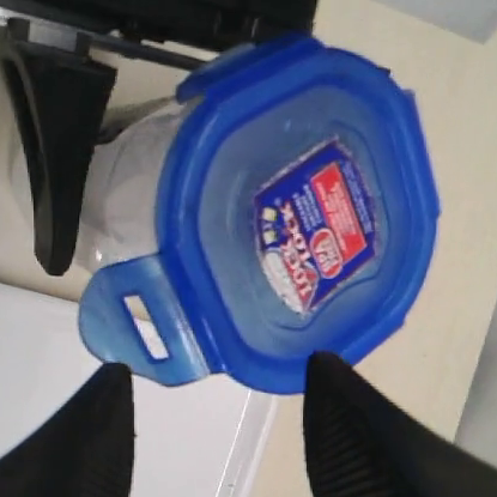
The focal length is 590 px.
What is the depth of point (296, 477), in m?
0.450
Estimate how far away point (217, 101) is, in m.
0.139
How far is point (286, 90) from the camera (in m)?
0.146
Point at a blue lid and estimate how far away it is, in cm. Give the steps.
Position in the image: (298, 200)
Edges: (215, 371), (359, 57)
Size in pixels = sqrt((359 - 215)^2 + (371 - 57)^2) = 345 px
True size ≈ 8.8 cm
Depth = focal length * true size / size in pixels = 590 * 8.8 / 345 = 15.0 cm
